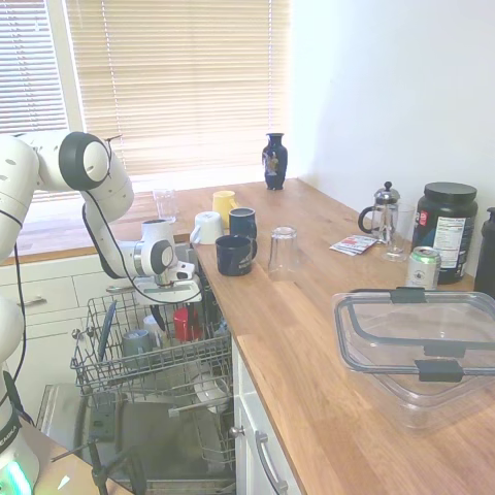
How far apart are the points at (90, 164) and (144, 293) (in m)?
0.580
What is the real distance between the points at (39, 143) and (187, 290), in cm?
60.4
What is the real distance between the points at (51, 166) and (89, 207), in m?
0.212
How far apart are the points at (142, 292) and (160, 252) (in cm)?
21.4
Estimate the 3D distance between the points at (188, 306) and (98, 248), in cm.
33.0
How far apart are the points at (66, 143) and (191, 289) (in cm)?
59.9
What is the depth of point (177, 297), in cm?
118.4
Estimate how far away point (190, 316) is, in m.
1.208
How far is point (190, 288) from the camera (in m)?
1.167
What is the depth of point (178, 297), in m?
1.183
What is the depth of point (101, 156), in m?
0.702
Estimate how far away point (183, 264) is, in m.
1.178
